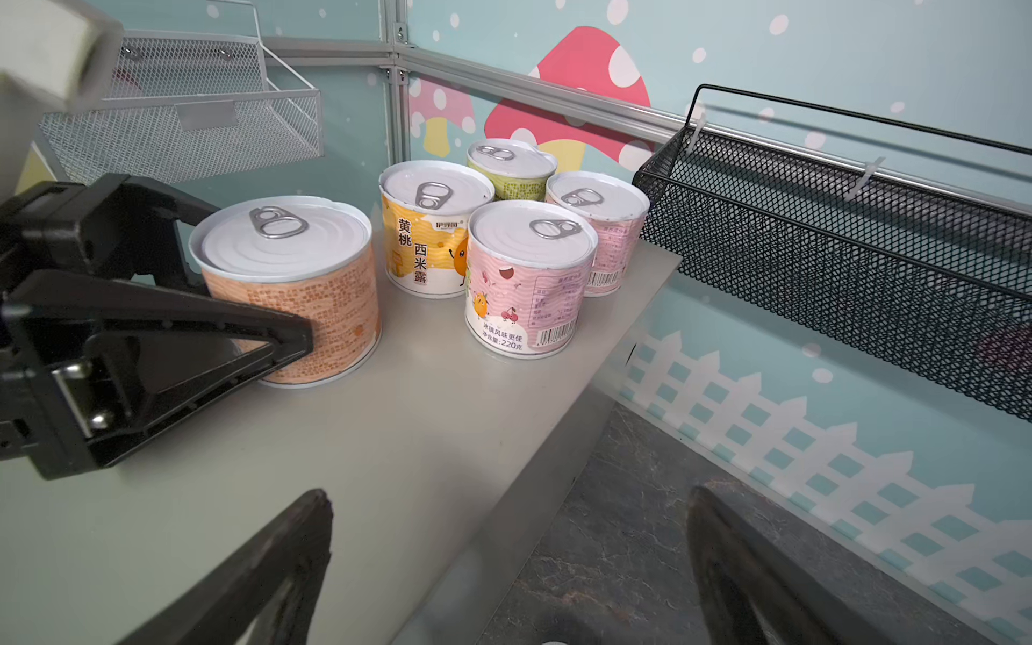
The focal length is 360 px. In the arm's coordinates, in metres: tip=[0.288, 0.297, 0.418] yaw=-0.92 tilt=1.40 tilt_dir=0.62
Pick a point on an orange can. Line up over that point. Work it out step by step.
Orange can: at (291, 291)
Where the gripper would land: (481, 599)
Offset right in the image ≈ -0.091 m
Offset up in the image ≈ 0.085 m
Image right, in the arm's axes = (cos(yaw), sin(yaw)) = (cos(-0.92), sin(-0.92)) = (0.606, -0.796)
Image up, in the arm's axes = (-sin(yaw), cos(yaw)) = (0.796, 0.606)
Move = offset right × image right + offset up × image up = -0.091 × (0.606, -0.796) + 0.085 × (0.796, 0.606) = (0.013, 0.124) m
Goal = tip + move = (0.288, 0.297) + (0.013, 0.124) = (0.301, 0.421) m
Distance to move = √(0.013² + 0.124²) = 0.125 m
Lined up before the move (within 0.02 m)? 0.125 ≥ 0.02, so no
